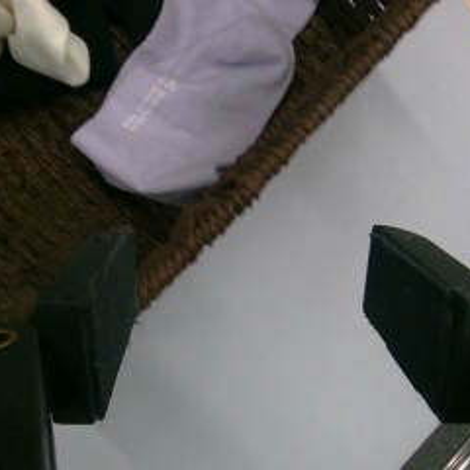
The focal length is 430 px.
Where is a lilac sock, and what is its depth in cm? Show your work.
Location: (200, 85)
Edges: (144, 43), (263, 126)
Size in the image = √((263 − 144)² + (126 − 43)²) = 145 px
Physical size ≈ 8.3 cm
Distance from the camera = focal length × physical size ÷ size in the image = 430 × 8.3 ÷ 145 = 24.6 cm
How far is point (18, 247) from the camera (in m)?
0.246
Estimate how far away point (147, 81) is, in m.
0.231
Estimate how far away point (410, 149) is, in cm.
27.9
